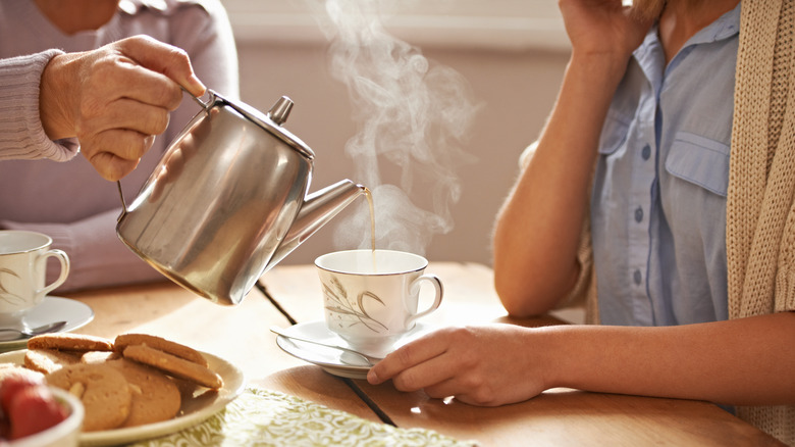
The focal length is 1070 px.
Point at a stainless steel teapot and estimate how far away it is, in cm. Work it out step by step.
Position in the image: (228, 201)
Edges: (143, 258), (306, 146)
Apparent span = √((306 − 143)² + (258 − 146)²) = 198 px
Physical span ≈ 15.1 cm
Distance = focal length × physical span / apparent span = 1070 × 15.1 / 198 = 81.6 cm
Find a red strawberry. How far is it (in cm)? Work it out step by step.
Position in the image: (34, 411)
Edges: (11, 421), (56, 401)
Apparent span = √((56 − 11)² + (421 − 401)²) = 49 px
Physical span ≈ 2.8 cm
Distance = focal length × physical span / apparent span = 1070 × 2.8 / 49 = 61.1 cm
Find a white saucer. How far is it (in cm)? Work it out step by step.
Position in the image: (333, 355)
Edges: (276, 343), (429, 331)
Apparent span = √((429 − 276)² + (343 − 331)²) = 153 px
Physical span ≈ 13.3 cm
Distance = focal length × physical span / apparent span = 1070 × 13.3 / 153 = 93.0 cm
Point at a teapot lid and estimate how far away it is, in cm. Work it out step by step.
Position in the image: (268, 119)
Edges: (208, 90), (314, 153)
Apparent span = √((314 − 208)² + (153 − 90)²) = 123 px
Physical span ≈ 9.4 cm
Distance = focal length × physical span / apparent span = 1070 × 9.4 / 123 = 81.8 cm
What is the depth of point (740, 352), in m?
0.900
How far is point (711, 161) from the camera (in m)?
1.062
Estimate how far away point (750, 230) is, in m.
0.999
